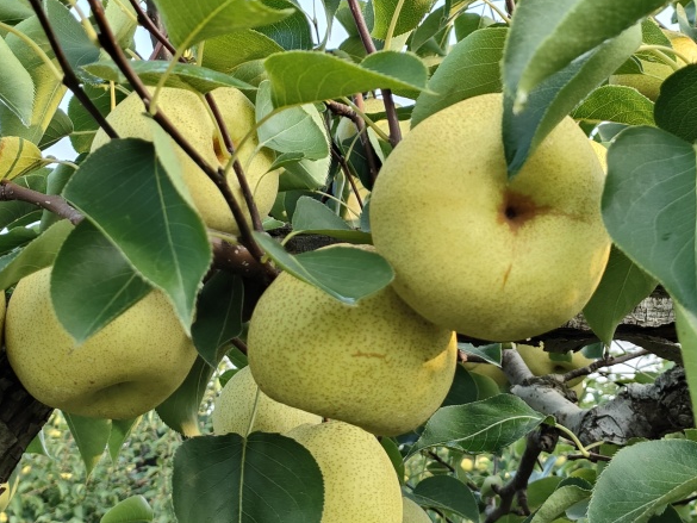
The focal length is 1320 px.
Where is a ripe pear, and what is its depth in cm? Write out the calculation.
Pixel: (490, 224)
Endpoints: (391, 155), (591, 292)
Apparent size = √((591 − 391)² + (292 − 155)²) = 242 px
Actual size ≈ 8.7 cm
Depth = focal length × actual size / apparent size = 1320 × 8.7 / 242 = 47.5 cm
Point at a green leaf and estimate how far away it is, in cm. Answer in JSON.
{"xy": [677, 199], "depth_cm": 42.5}
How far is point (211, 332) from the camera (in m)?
0.575
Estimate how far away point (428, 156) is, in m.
0.476
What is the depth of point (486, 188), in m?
0.467
